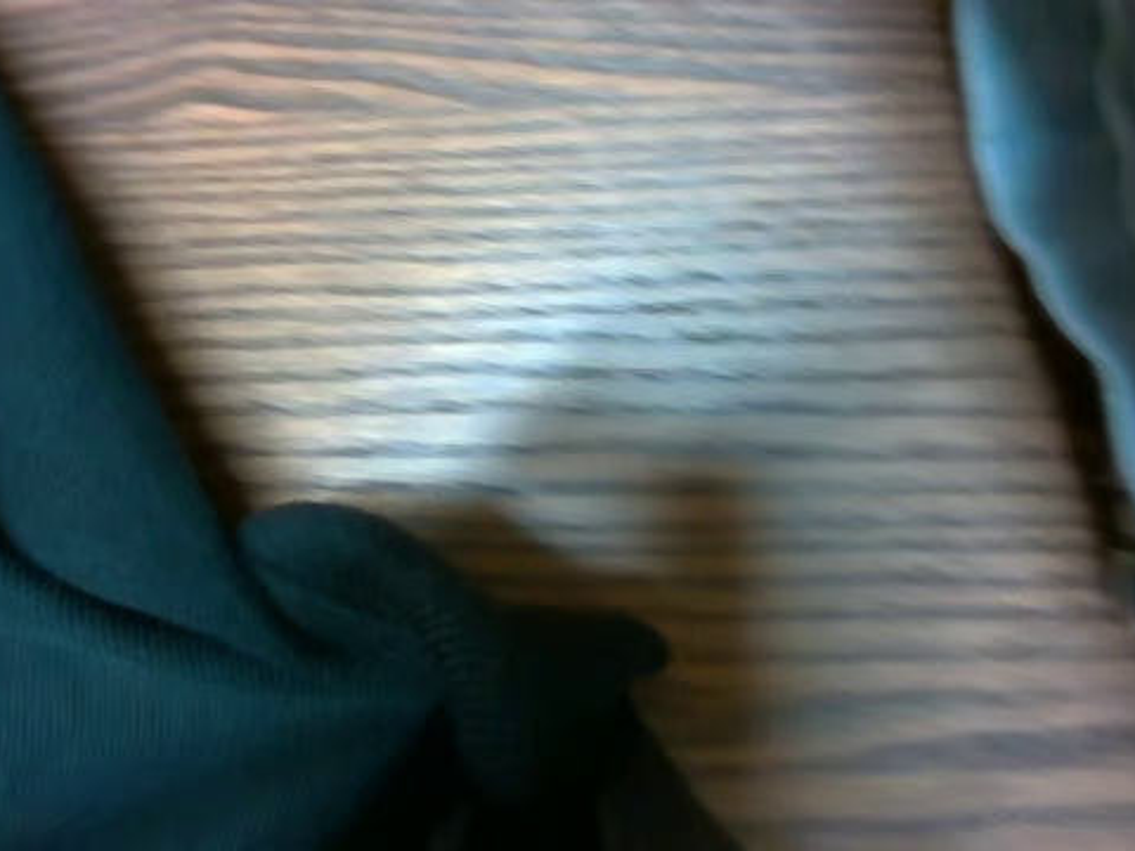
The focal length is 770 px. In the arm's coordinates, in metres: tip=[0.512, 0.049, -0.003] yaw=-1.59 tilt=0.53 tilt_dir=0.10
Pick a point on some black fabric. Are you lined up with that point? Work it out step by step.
Black fabric: pixel (469, 651)
Spot straight below the gripper: (530, 703)
Gap right in the image ≈ -0.006 m
Gap up in the image ≈ 0.008 m
Image right, in the arm's axes = (cos(yaw), sin(yaw)) = (cos(-1.59), sin(-1.59)) = (-0.019, -1.000)
Image up, in the arm's axes = (-sin(yaw), cos(yaw)) = (1.000, -0.019)
Move = gap right * image right + gap up * image up = -0.006 * (-0.019, -1.000) + 0.008 * (1.000, -0.019) = (0.008, 0.006) m
Goal = tip + move = (0.512, 0.049) + (0.008, 0.006) = (0.520, 0.055) m
Length of the move = sqrt(0.008^2 + 0.006^2) = 0.010 m
Lined up (within 0.02 m)? 0.010 < 0.02, so yes
